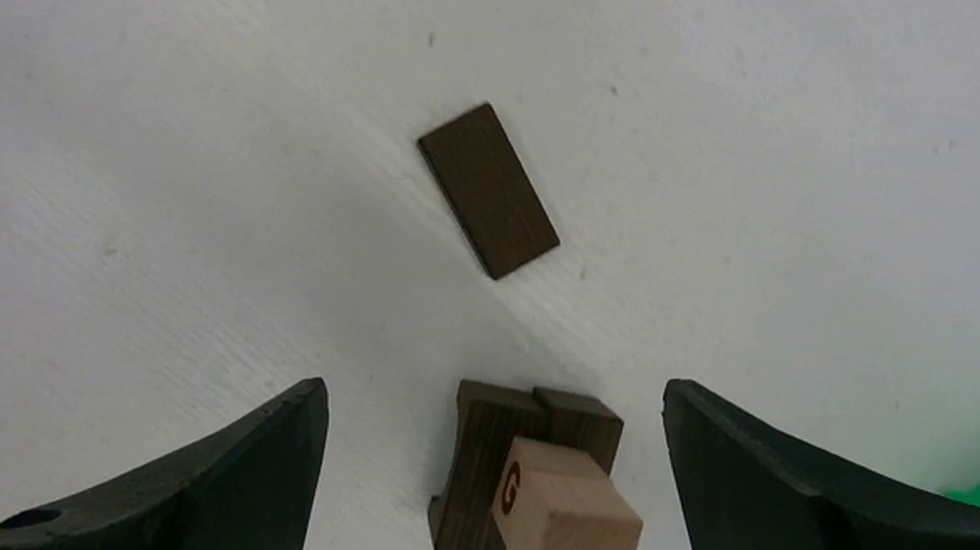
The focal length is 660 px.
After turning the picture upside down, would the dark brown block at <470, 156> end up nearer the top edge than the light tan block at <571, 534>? no
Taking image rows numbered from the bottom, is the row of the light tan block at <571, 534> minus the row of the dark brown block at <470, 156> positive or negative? negative
